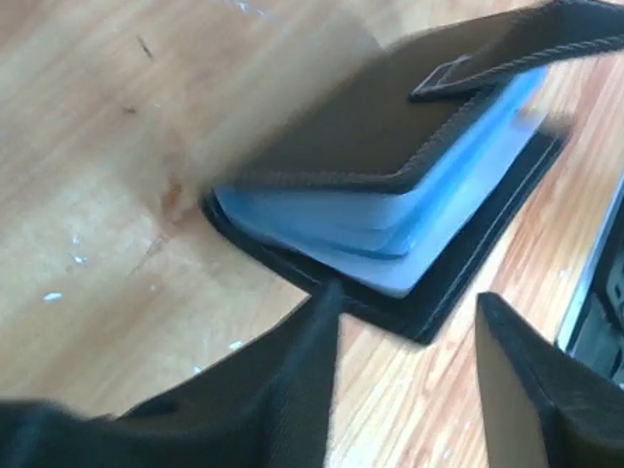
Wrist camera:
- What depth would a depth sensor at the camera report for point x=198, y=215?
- 0.185 meters
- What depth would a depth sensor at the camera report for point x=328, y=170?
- 0.159 meters
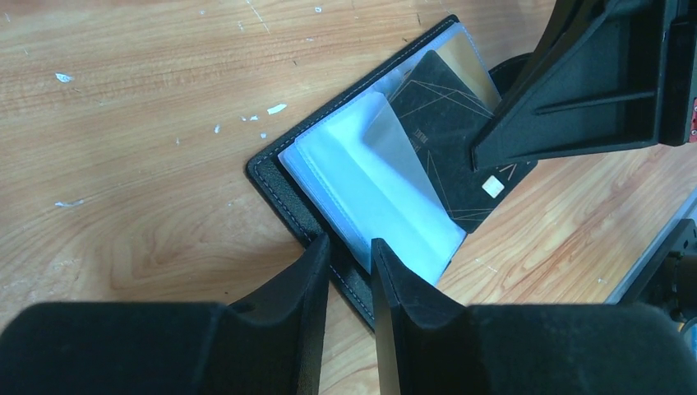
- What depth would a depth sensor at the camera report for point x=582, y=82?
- 0.164 meters
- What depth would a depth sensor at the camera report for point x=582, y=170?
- 0.285 meters
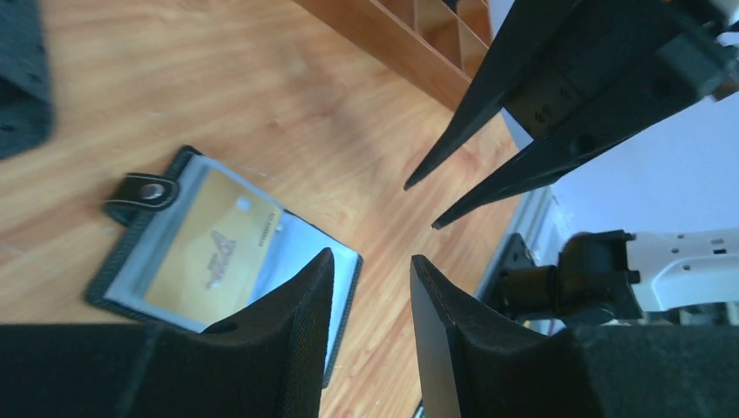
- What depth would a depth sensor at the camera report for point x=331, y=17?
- 0.349 meters
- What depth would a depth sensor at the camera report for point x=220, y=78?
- 0.264 meters
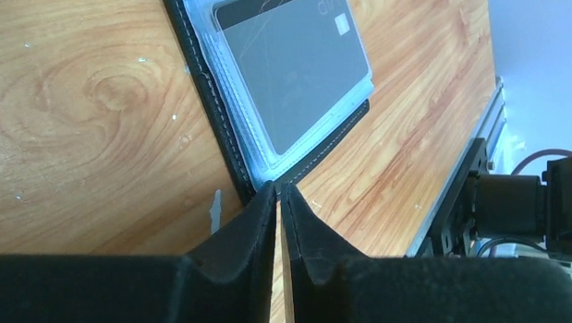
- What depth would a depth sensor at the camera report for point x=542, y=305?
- 0.033 meters
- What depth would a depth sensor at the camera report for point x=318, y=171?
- 0.189 meters
